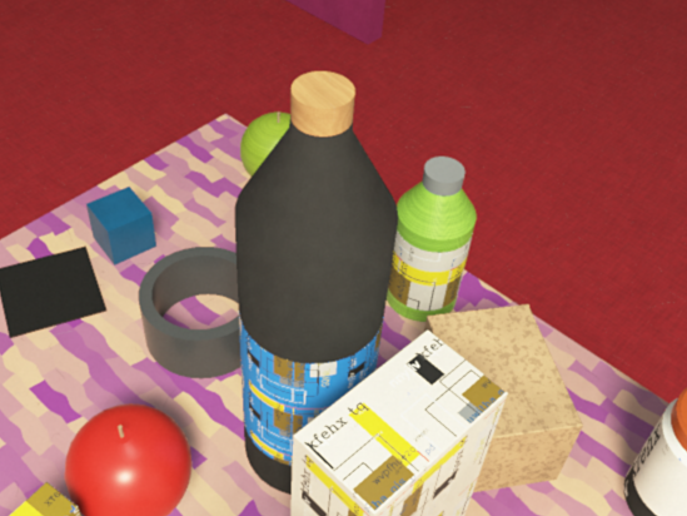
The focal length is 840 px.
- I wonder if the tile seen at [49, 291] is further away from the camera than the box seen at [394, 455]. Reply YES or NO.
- YES
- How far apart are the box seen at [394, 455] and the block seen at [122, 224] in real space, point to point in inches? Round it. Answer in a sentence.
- Measured point to point, the box seen at [394, 455] and the block seen at [122, 224] are 15 inches apart.
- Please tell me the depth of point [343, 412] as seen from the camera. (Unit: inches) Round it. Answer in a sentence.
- Point [343, 412] appears at a camera distance of 17 inches.
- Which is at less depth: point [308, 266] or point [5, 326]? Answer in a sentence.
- Of point [308, 266] and point [5, 326], the shallower in depth is point [308, 266].
